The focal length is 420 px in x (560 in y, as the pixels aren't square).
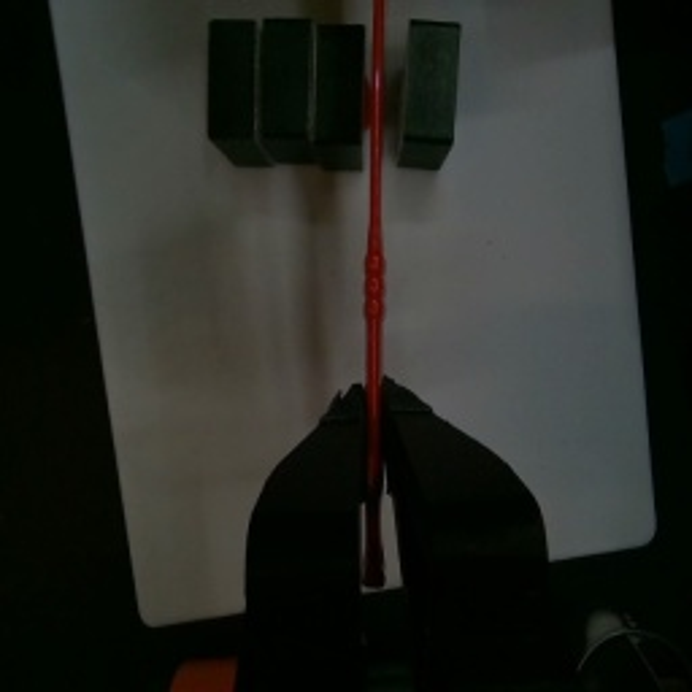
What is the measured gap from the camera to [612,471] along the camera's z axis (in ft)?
0.60

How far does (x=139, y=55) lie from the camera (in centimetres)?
18.0

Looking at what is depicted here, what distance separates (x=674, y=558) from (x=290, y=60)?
224 millimetres

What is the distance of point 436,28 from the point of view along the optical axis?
14.6 centimetres

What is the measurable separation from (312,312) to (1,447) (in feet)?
0.51

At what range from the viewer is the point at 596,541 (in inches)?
7.37

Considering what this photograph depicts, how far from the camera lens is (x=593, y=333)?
0.18 m

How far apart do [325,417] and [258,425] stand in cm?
8.8

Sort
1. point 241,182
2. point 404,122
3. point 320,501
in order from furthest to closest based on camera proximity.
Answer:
point 241,182 → point 404,122 → point 320,501

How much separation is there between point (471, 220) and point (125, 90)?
15.5cm

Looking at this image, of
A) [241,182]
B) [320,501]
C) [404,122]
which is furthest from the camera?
[241,182]

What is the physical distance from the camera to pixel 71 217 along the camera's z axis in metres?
0.19

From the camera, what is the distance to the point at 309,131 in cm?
15.1

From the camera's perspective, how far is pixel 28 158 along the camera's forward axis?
18.6 cm

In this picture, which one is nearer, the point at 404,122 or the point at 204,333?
the point at 404,122

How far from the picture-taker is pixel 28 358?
0.19m

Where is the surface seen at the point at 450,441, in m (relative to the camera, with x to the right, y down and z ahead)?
(0.022, 0.016, 0.094)

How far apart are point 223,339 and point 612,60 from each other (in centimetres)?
18.6

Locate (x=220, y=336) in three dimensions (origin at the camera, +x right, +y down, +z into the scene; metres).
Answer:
(-0.057, -0.003, 0.187)

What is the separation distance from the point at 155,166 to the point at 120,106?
24mm

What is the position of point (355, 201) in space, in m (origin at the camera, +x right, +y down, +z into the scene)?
(0.003, -0.047, 0.180)

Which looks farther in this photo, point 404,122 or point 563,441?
point 563,441
